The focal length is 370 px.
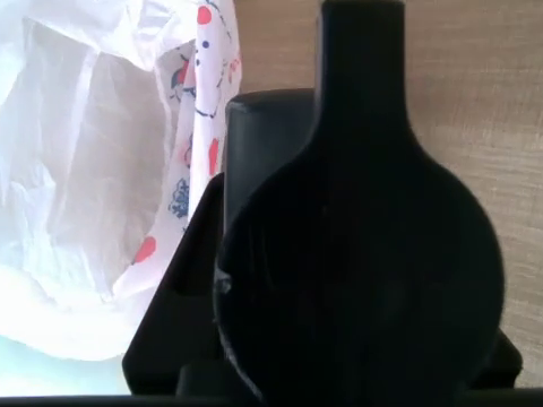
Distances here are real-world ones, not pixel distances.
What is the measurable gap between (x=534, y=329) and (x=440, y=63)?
18.2cm

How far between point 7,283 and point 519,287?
0.36m

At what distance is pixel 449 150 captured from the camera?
0.834ft

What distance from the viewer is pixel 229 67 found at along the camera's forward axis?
0.865 ft

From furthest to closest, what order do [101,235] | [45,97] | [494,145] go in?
[101,235] > [45,97] > [494,145]

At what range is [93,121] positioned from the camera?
34.5 centimetres

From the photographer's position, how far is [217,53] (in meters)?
0.25

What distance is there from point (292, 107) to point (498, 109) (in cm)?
22.7

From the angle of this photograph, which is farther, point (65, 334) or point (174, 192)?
point (174, 192)

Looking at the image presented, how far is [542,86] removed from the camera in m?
0.23

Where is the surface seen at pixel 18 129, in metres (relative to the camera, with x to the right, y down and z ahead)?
(-0.202, -0.060, 0.290)

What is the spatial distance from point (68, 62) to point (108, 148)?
8.6 centimetres

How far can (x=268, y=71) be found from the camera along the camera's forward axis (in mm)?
337

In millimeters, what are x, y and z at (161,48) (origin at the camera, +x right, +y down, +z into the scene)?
(-101, -144, 337)

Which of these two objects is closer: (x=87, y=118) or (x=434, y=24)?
(x=434, y=24)

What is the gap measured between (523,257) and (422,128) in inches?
4.09

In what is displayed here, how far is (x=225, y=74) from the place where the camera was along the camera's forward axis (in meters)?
0.26

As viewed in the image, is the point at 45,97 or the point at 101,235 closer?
the point at 45,97

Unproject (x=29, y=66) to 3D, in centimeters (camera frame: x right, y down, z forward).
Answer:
(-18.0, -10.3, 26.9)

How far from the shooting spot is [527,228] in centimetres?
22.8

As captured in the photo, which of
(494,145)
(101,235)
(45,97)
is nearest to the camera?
(494,145)

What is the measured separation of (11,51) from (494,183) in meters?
0.33

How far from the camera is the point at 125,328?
0.26 m
